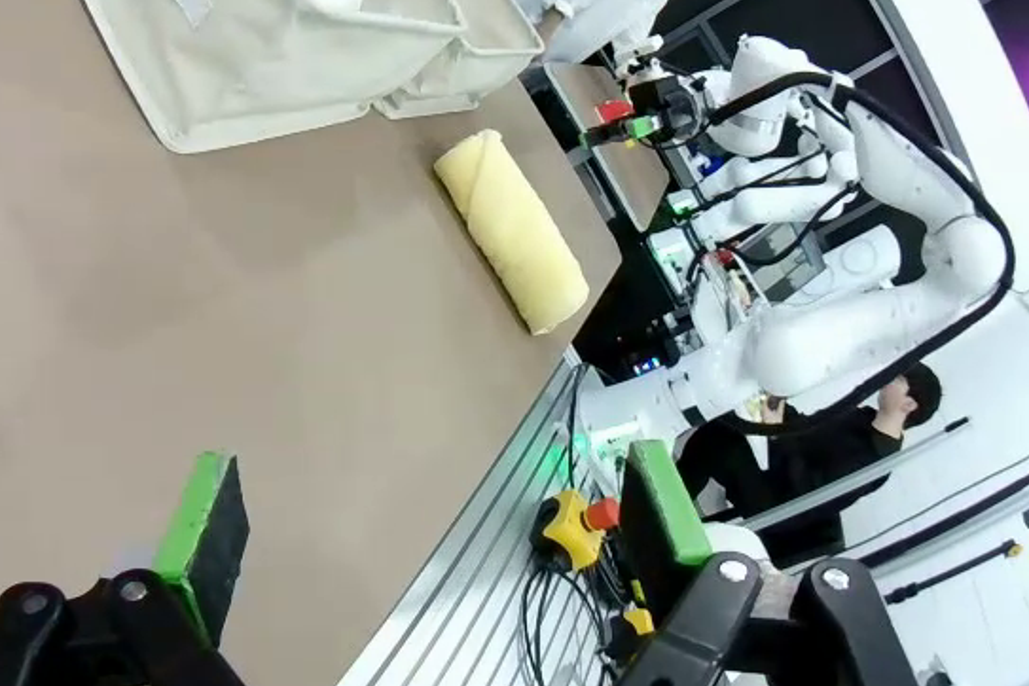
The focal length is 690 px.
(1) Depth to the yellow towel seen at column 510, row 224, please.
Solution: The camera is separated from the yellow towel seen at column 510, row 224 by 68.6 centimetres.
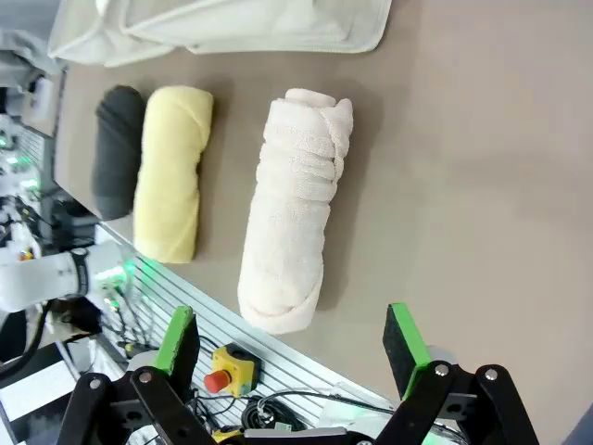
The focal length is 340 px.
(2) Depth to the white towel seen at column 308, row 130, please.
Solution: The camera is separated from the white towel seen at column 308, row 130 by 25.9 centimetres.
